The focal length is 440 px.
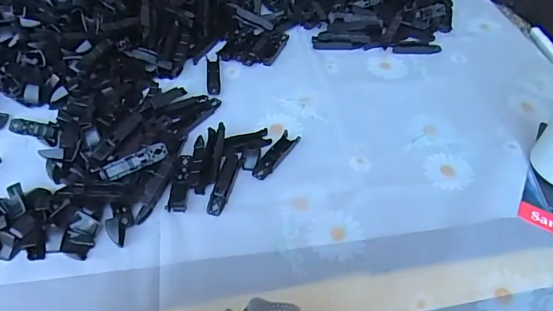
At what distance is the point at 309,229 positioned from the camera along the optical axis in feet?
1.265

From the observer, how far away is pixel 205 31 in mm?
539

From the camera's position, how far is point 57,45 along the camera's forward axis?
0.481 metres

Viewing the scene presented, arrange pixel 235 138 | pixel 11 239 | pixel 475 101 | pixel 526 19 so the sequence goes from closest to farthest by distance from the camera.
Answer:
pixel 11 239, pixel 235 138, pixel 475 101, pixel 526 19

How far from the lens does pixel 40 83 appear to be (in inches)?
18.37

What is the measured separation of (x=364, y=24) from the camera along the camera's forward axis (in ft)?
1.856

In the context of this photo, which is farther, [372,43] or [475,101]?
[372,43]

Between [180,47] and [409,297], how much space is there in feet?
1.194

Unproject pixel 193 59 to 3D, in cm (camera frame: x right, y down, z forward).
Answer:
(-10.0, -11.6, 53.2)

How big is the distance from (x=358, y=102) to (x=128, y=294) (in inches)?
12.05

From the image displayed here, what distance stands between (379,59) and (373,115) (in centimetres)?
10.6

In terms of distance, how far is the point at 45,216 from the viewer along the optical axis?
0.372m

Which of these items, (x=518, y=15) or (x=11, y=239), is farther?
(x=518, y=15)

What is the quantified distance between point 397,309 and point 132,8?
0.455 meters

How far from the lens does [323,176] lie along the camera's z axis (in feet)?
1.380

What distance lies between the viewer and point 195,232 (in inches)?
14.95

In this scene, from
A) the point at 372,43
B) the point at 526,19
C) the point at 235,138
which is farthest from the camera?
the point at 526,19

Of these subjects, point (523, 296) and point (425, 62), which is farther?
point (425, 62)

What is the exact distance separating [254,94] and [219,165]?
0.384 feet

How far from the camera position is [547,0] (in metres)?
0.772

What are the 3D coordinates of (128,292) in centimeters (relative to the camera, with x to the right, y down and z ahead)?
(-11.5, 10.7, 34.3)

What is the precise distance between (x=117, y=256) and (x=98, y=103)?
0.554 ft

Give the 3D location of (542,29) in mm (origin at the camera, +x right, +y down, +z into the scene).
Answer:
(462, -218, 765)
